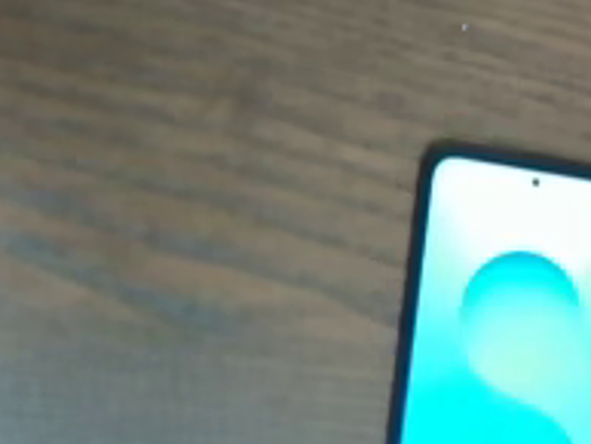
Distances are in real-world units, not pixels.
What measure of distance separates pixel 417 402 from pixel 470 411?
1.7 centimetres

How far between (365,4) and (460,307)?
10.1cm

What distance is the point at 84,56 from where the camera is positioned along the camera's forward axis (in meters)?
0.295

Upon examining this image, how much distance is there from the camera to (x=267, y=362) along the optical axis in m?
0.307

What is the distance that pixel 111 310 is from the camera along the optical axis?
0.295 metres

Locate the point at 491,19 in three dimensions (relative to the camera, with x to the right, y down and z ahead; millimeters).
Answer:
(66, -68, 331)

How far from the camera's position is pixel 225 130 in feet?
1.003

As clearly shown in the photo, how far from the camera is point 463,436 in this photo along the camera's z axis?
1.032 feet

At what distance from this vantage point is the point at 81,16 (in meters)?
0.295

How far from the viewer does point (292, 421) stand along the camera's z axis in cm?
30.9

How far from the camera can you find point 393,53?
1.054 feet

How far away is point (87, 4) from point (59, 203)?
6.0cm

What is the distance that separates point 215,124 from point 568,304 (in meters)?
0.126

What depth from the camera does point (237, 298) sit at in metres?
0.305

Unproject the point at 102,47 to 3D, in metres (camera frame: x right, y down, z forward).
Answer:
(-0.058, -0.053, 0.296)

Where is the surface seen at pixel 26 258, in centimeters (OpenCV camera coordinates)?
(-7.8, 1.0, 28.9)
